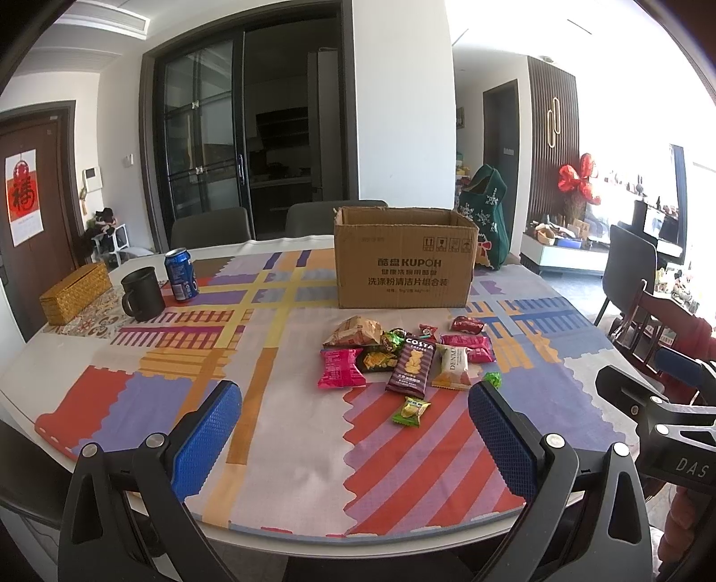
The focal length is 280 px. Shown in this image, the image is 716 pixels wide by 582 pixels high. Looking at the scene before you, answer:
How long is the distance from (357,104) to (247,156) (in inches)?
30.57

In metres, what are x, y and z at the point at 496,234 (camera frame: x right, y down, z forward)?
(0.334, -0.164, 0.572)

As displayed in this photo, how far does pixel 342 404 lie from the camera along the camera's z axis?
29.8 cm

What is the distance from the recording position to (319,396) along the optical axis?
0.31 m

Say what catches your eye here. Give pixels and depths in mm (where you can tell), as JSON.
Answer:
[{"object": "white Denmark packet", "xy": [452, 367], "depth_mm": 308}, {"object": "small green candy", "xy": [411, 411], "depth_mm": 267}, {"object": "open cardboard box", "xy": [403, 262], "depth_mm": 429}, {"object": "blue can", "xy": [181, 274], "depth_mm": 499}, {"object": "woven box", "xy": [73, 292]}, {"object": "black mug", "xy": [140, 293], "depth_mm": 442}]

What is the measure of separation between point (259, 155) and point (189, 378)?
3.81 metres

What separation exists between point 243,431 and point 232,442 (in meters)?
0.02

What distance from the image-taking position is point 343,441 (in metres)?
0.25

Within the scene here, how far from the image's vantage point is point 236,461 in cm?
22.5

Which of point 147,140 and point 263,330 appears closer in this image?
point 263,330

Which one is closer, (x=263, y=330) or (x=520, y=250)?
(x=263, y=330)

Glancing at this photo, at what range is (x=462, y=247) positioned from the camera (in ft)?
1.34

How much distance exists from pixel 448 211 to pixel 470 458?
459 mm

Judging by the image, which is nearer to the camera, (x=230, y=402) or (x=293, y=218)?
(x=230, y=402)

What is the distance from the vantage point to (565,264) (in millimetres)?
2081

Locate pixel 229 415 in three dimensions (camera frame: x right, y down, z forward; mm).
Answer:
(-49, 44, 94)

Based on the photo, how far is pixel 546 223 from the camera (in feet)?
7.02

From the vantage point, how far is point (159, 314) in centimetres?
48.4
